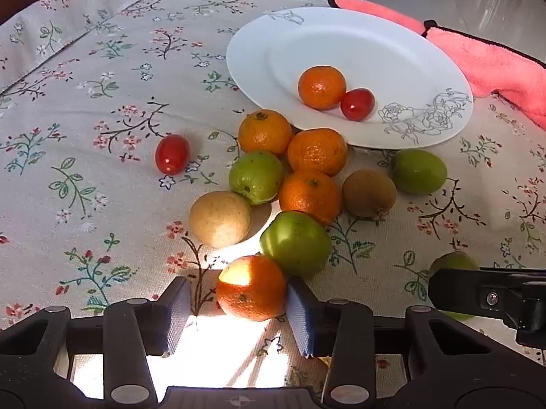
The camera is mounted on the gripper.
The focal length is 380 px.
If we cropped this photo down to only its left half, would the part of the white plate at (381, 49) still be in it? no
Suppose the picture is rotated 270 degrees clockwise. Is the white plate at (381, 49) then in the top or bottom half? top
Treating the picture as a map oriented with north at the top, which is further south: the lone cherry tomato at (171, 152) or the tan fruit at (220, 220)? the tan fruit
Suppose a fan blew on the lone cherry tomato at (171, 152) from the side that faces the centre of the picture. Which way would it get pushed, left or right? left
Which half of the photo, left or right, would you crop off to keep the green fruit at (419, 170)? left
